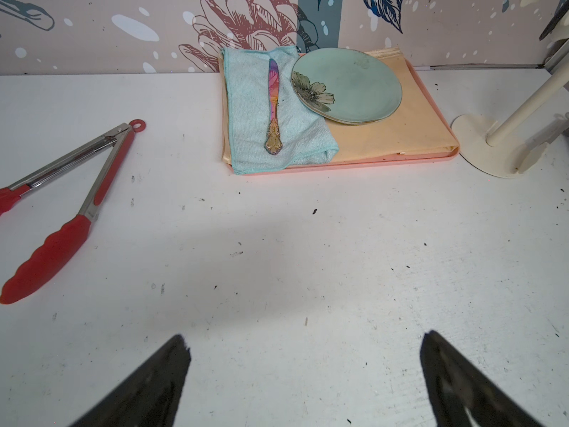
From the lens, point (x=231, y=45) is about 455 millimeters away.
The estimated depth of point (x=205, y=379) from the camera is 234 millimeters.
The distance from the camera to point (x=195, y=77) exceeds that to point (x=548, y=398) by 207 millimeters.
